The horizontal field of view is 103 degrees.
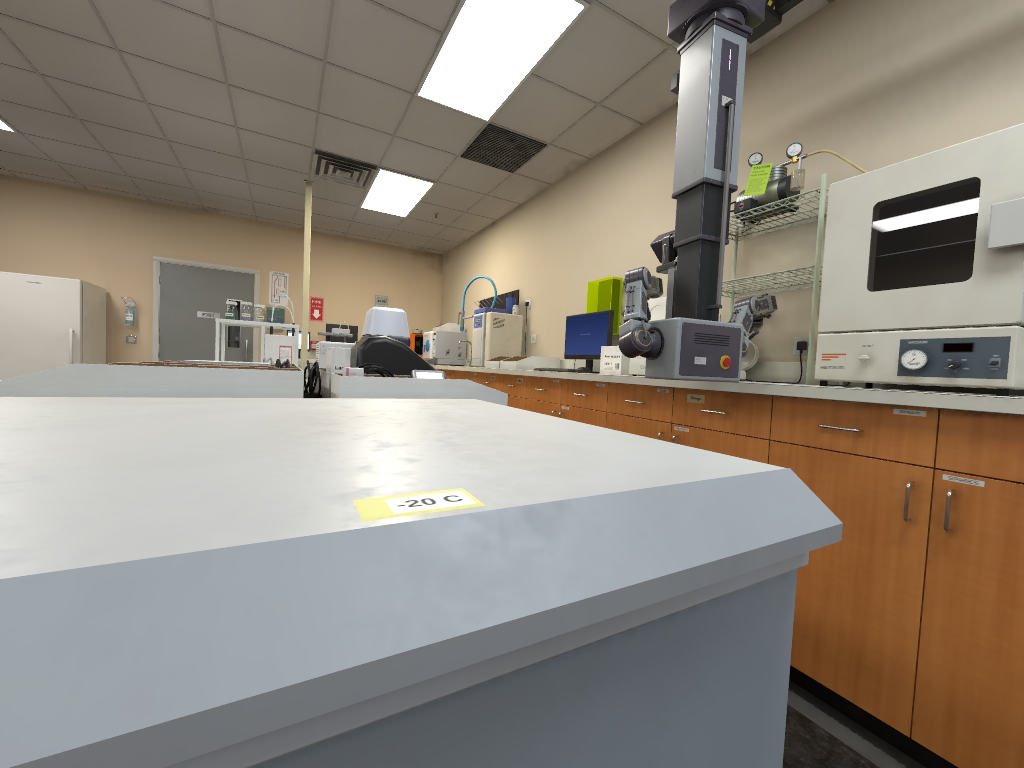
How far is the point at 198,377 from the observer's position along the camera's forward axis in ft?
3.31

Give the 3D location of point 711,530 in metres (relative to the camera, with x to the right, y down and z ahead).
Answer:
(0.170, 0.125, 0.351)

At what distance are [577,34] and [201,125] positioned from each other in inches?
109.15

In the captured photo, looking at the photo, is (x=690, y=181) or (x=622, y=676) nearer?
(x=622, y=676)

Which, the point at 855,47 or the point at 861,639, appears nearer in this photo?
the point at 861,639

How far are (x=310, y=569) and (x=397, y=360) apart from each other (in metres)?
1.38

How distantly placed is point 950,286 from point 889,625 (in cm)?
97.8

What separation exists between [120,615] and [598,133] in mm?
3351

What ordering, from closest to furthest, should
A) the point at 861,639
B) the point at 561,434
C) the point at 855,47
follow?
the point at 561,434
the point at 861,639
the point at 855,47

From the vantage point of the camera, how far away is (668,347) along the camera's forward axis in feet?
4.55

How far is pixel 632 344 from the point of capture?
54.54 inches

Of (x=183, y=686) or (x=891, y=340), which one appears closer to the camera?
(x=183, y=686)

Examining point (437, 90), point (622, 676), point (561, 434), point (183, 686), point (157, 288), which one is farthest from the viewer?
point (157, 288)

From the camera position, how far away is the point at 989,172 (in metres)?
1.08

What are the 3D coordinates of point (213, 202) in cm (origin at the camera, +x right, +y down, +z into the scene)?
(-328.4, -199.7, 451.8)

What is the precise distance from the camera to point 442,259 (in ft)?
20.38

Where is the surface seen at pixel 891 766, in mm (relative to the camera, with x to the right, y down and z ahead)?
(1079, 1087, 1167)

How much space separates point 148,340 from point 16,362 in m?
1.05

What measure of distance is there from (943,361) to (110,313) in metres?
6.52

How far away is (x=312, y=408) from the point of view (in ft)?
2.71

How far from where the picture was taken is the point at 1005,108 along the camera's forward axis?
134.8 cm

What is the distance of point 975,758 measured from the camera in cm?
103.6

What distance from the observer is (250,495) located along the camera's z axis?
297 millimetres
